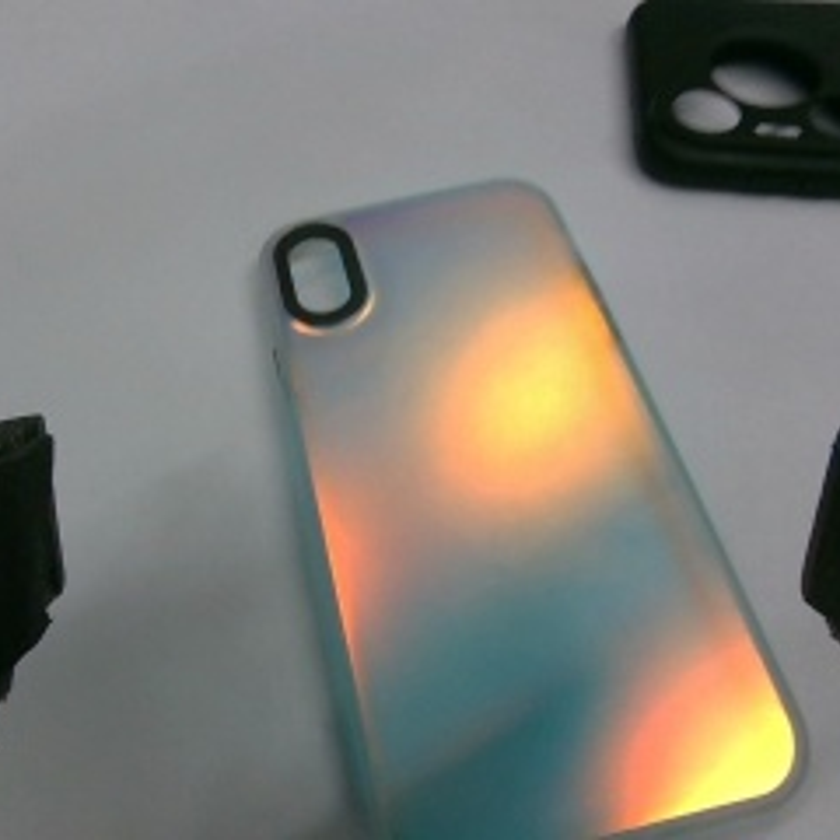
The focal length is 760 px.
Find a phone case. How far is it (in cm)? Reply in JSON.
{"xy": [565, 708], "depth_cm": 13.5}
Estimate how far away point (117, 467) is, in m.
0.168
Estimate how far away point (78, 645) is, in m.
0.148
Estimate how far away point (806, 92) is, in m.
0.209
